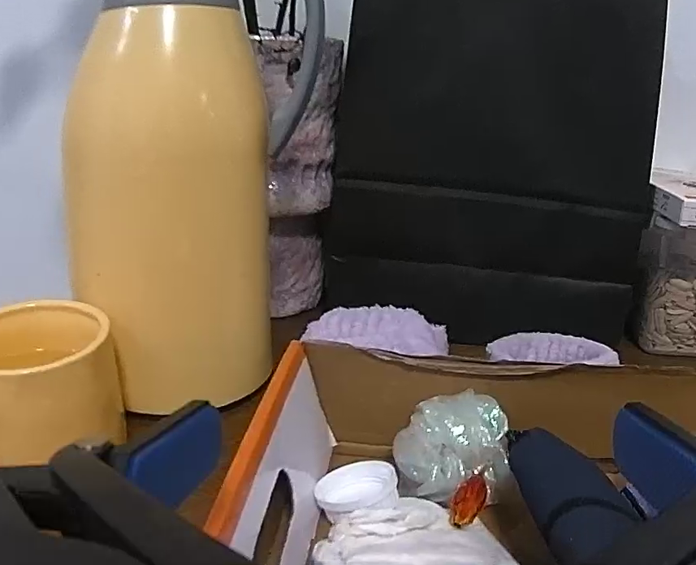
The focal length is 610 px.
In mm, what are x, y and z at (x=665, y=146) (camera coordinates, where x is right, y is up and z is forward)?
(315, 136, 534)

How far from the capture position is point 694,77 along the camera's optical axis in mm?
506

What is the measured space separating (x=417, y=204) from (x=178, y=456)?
1.256 ft

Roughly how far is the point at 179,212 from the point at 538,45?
29.5cm

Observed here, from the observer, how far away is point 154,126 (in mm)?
320

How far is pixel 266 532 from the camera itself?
22.1cm

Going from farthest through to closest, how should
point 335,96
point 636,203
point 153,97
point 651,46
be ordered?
point 335,96 > point 636,203 > point 651,46 > point 153,97

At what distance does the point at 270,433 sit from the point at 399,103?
30.1 centimetres

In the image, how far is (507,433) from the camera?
28.4 centimetres

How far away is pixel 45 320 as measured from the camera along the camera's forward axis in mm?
337

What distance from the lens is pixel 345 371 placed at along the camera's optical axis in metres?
0.326

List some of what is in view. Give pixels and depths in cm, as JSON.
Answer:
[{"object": "seed jar", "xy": [695, 300], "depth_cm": 45.4}, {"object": "black paper bag", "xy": [499, 134], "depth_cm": 45.3}, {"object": "yellow jug", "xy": [167, 197], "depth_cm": 33.3}, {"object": "white cap", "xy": [355, 489], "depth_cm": 27.7}, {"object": "small orange candy", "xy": [469, 498], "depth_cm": 26.3}, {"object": "yellow mug", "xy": [28, 385], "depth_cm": 26.5}]

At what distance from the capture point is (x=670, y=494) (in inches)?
4.00

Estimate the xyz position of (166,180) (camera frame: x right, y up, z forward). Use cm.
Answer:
(-10.4, 5.7, 33.0)

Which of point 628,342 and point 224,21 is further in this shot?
point 628,342

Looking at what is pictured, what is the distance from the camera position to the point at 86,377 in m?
0.289

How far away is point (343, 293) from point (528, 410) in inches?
8.93

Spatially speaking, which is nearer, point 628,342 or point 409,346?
point 409,346
